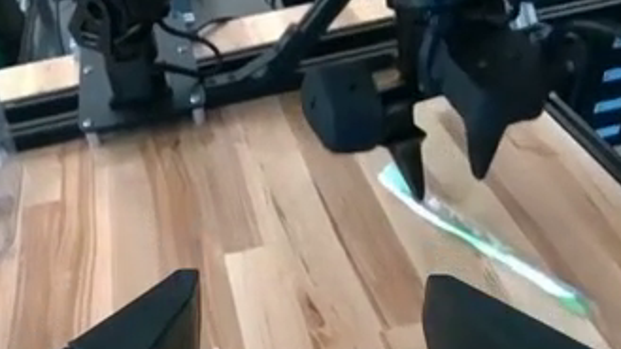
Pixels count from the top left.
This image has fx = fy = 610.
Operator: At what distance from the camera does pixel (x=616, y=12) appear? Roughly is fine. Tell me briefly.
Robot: It's roughly 69 cm from the lens.
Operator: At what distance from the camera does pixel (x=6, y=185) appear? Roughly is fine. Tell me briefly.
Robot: It's roughly 54 cm from the lens.
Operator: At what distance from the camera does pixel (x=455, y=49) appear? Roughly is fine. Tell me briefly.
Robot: It's roughly 36 cm from the lens.
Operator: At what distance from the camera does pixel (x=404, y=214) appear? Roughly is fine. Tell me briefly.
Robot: It's roughly 49 cm from the lens.
